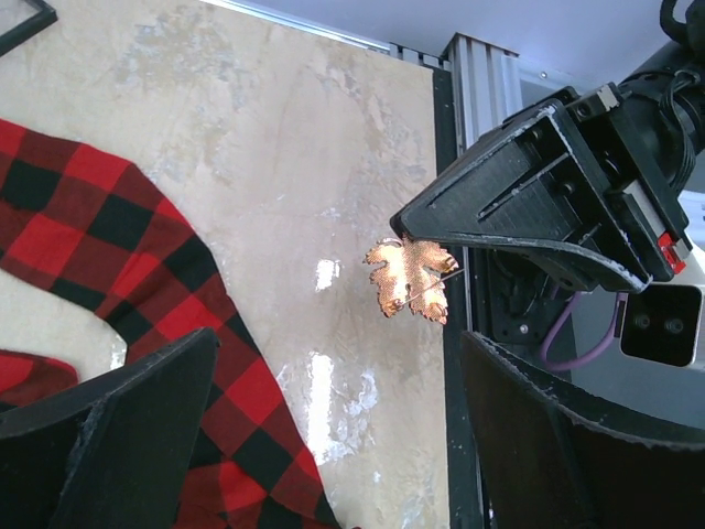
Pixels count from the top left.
Question: Need the farther of the spot at (x=653, y=252) and the spot at (x=646, y=332) from the camera.
Answer: spot at (x=646, y=332)

Question: Where along the depth axis is the spot at (x=246, y=467), counting from the camera (inches)? Just the number.
Answer: 12.5

Question: What's the extra depth of the spot at (x=388, y=270) beyond the spot at (x=136, y=371) (inches)? Just the number.
Answer: 3.2

Question: Tell me the distance from the viewpoint to the spot at (x=39, y=379). I need it in inches. Just the number.
Answer: 11.6

Question: What's the distance from my viewpoint to the spot at (x=545, y=212) (inches)? Just the number.
Answer: 8.0

Question: How far apart are the spot at (x=246, y=467) and the spot at (x=136, y=371) in real space, point to point (inches)? Just the number.
Answer: 10.0

